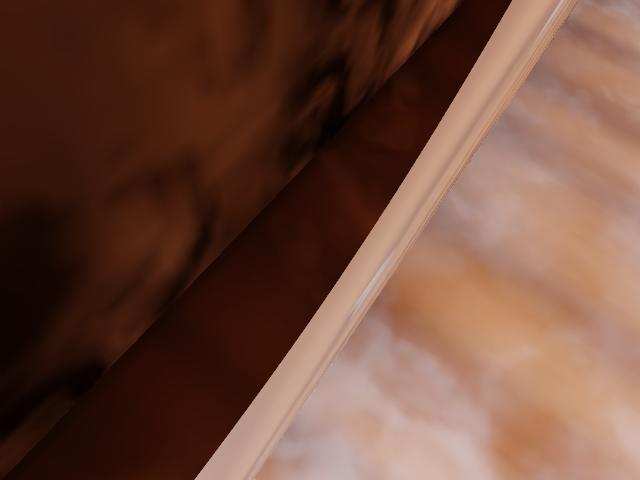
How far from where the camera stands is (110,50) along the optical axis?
6.2 cm

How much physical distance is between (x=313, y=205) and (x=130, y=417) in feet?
0.28

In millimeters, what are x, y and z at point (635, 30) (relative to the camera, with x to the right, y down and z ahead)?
(173, -115, 235)

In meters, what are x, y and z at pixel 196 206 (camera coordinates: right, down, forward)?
(-0.032, -0.009, 0.110)

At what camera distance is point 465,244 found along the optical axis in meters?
0.15

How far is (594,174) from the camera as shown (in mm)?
178

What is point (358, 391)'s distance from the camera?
0.12 metres

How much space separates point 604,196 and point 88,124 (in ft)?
0.60

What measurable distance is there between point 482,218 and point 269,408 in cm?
14.8

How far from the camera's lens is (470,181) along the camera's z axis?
6.63 inches

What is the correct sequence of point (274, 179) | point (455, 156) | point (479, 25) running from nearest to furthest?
point (455, 156), point (274, 179), point (479, 25)

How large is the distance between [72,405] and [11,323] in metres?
0.05

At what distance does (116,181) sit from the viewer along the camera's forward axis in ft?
0.26

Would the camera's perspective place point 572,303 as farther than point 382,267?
Yes

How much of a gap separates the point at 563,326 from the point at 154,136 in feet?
0.45

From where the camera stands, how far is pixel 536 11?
29mm

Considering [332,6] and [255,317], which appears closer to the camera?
[332,6]

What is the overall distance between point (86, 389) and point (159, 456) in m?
0.03

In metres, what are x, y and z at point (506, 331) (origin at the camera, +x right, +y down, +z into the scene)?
(0.061, 0.030, 0.139)

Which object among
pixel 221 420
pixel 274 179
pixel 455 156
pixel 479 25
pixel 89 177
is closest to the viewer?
pixel 455 156

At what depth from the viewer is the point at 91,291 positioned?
0.302 feet

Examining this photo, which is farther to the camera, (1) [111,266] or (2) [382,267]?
(1) [111,266]

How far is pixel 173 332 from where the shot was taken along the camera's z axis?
127 millimetres
